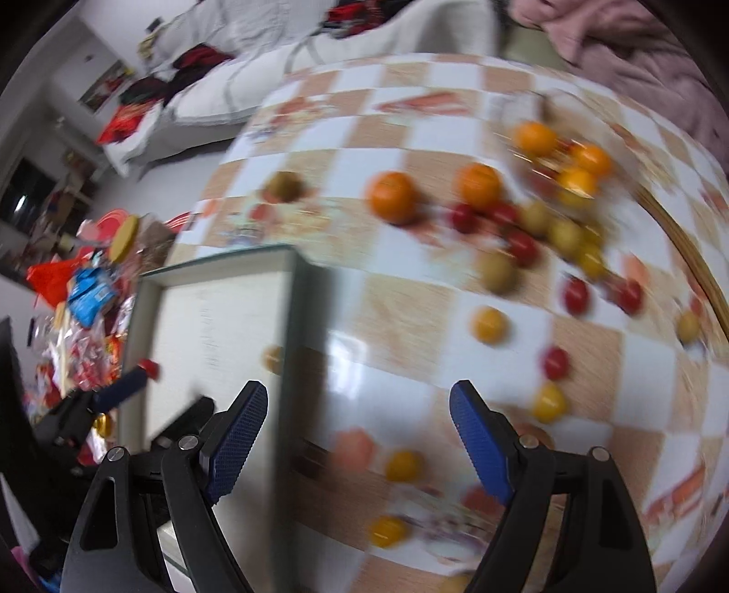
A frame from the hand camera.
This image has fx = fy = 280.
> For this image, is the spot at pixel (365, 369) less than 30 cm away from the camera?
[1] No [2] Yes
2
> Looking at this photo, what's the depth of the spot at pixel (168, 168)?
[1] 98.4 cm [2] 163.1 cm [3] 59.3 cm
2
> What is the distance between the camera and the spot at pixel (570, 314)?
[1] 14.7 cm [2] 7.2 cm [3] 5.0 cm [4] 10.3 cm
1
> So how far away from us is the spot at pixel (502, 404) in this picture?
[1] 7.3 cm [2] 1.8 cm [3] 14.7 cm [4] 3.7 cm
3
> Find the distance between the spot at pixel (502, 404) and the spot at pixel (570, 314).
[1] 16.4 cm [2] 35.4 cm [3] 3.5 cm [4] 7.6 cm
4
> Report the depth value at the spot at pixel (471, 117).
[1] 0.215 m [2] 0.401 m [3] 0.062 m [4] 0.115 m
1
